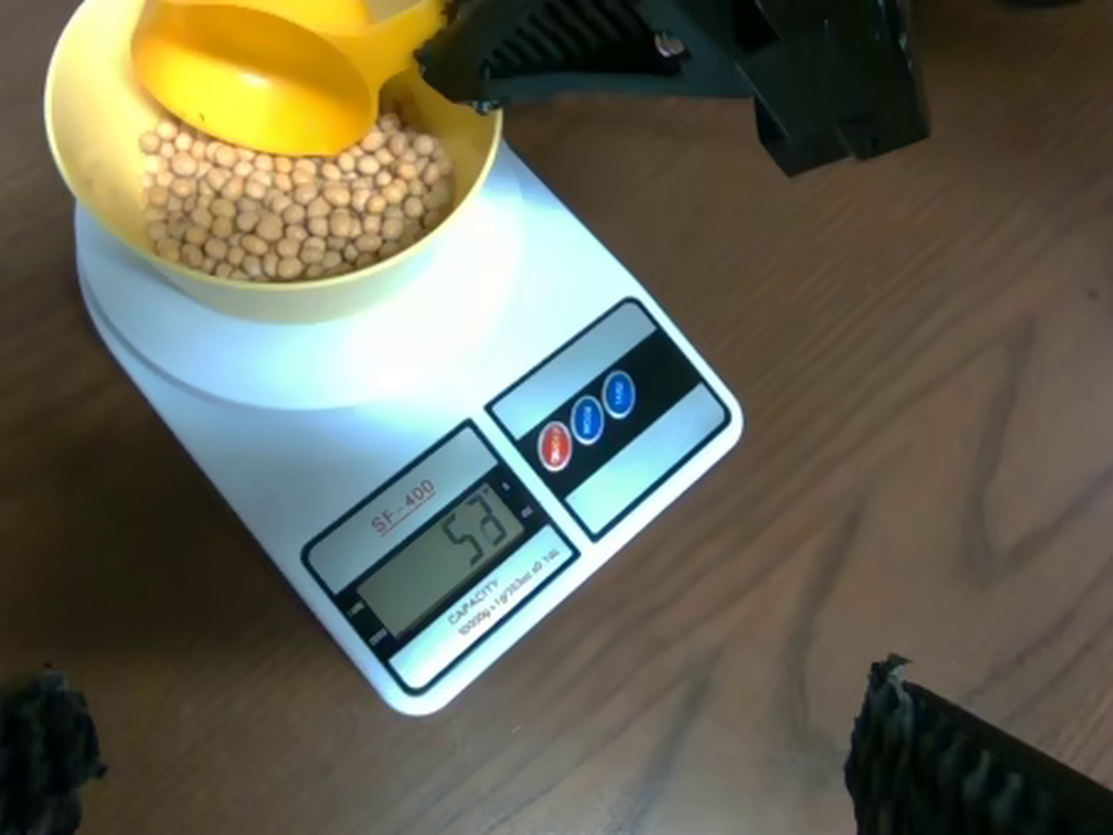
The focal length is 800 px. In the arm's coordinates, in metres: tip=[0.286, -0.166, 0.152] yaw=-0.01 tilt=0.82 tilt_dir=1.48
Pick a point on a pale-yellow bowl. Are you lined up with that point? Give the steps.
Pale-yellow bowl: pixel (104, 109)
Where the gripper would land, going straight down: (426, 738)
Offset right in the picture ≈ -0.100 m
Offset up in the picture ≈ 0.165 m
Picture right, in the arm's axes = (cos(yaw), sin(yaw)) = (cos(-0.01), sin(-0.01)) = (1.000, -0.010)
Picture up, in the arm's axes = (-sin(yaw), cos(yaw)) = (0.010, 1.000)
Move = offset right × picture right + offset up × picture up = -0.100 × (1.000, -0.010) + 0.165 × (0.010, 1.000) = (-0.098, 0.166) m
Goal = tip + move = (0.286, -0.166) + (-0.098, 0.166) = (0.188, 0.000) m
Distance to move = √((-0.098)² + 0.166²) = 0.193 m
Lined up (within 0.02 m)? 0.193 ≥ 0.02, so no
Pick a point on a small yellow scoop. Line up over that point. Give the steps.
Small yellow scoop: pixel (267, 70)
Where the gripper would land, going straight down: (426, 738)
Offset right in the picture ≈ -0.052 m
Offset up in the picture ≈ 0.167 m
Picture right, in the arm's axes = (cos(yaw), sin(yaw)) = (cos(-0.01), sin(-0.01)) = (1.000, -0.010)
Picture up, in the arm's axes = (-sin(yaw), cos(yaw)) = (0.010, 1.000)
Move = offset right × picture right + offset up × picture up = -0.052 × (1.000, -0.010) + 0.167 × (0.010, 1.000) = (-0.050, 0.168) m
Goal = tip + move = (0.286, -0.166) + (-0.050, 0.168) = (0.236, 0.002) m
Distance to move = √((-0.050)² + 0.168²) = 0.175 m
Already lined up (within 0.02 m)? 0.175 ≥ 0.02, so no
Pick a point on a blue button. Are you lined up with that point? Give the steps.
Blue button: pixel (584, 410)
Where the gripper would land, going straight down: (426, 738)
Offset right in the picture ≈ 0.048 m
Offset up in the picture ≈ 0.102 m
Picture right, in the arm's axes = (cos(yaw), sin(yaw)) = (cos(-0.01), sin(-0.01)) = (1.000, -0.010)
Picture up, in the arm's axes = (-sin(yaw), cos(yaw)) = (0.010, 1.000)
Move = offset right × picture right + offset up × picture up = 0.048 × (1.000, -0.010) + 0.102 × (0.010, 1.000) = (0.049, 0.102) m
Goal = tip + move = (0.286, -0.166) + (0.049, 0.102) = (0.335, -0.064) m
Distance to move = √(0.049² + 0.102²) = 0.113 m
Lined up (within 0.02 m)? 0.113 ≥ 0.02, so no
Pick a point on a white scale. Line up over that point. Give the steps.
White scale: pixel (449, 439)
Where the gripper would land, going straight down: (426, 738)
Offset right in the picture ≈ 0.003 m
Offset up in the picture ≈ 0.088 m
Picture right, in the arm's axes = (cos(yaw), sin(yaw)) = (cos(-0.01), sin(-0.01)) = (1.000, -0.010)
Picture up, in the arm's axes = (-sin(yaw), cos(yaw)) = (0.010, 1.000)
Move = offset right × picture right + offset up × picture up = 0.003 × (1.000, -0.010) + 0.088 × (0.010, 1.000) = (0.004, 0.088) m
Goal = tip + move = (0.286, -0.166) + (0.004, 0.088) = (0.290, -0.078) m
Distance to move = √(0.004² + 0.088²) = 0.088 m
Already lined up (within 0.02 m)? 0.088 ≥ 0.02, so no
